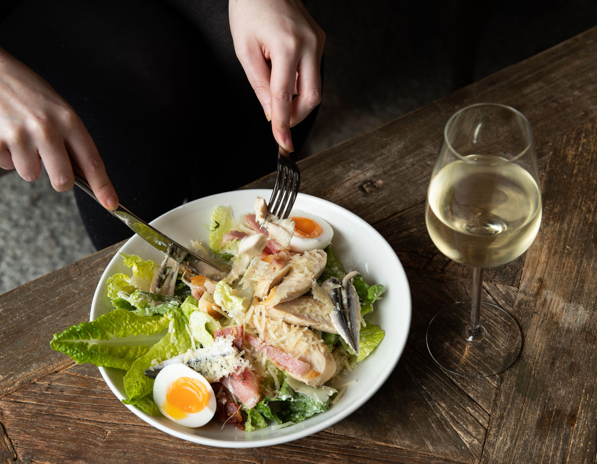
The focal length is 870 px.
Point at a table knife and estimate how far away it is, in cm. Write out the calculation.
Location: (160, 238)
Endpoints: (75, 183), (224, 277)
Apparent size = √((224 - 75)² + (277 - 183)²) = 176 px
Actual size ≈ 15.5 cm
Distance from the camera = focal length · actual size / apparent size = 870 · 15.5 / 176 = 76.6 cm
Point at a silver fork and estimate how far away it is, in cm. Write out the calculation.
Location: (284, 186)
Endpoints: (280, 218), (287, 152)
Apparent size = √((287 - 280)² + (218 - 152)²) = 66 px
Actual size ≈ 5.9 cm
Distance from the camera = focal length · actual size / apparent size = 870 · 5.9 / 66 = 77.8 cm
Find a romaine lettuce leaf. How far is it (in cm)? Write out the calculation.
Location: (110, 339)
Endpoints: (52, 349), (166, 328)
Apparent size = √((166 - 52)² + (349 - 328)²) = 116 px
Actual size ≈ 9.6 cm
Distance from the camera = focal length · actual size / apparent size = 870 · 9.6 / 116 = 72.0 cm
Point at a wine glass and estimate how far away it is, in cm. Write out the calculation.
Location: (482, 230)
Endpoints: (470, 376), (491, 103)
Apparent size = √((491 - 470)² + (376 - 103)²) = 274 px
Actual size ≈ 20.1 cm
Distance from the camera = focal length · actual size / apparent size = 870 · 20.1 / 274 = 63.8 cm
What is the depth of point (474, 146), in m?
0.668
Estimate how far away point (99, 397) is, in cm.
73.7
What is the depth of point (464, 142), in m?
0.663
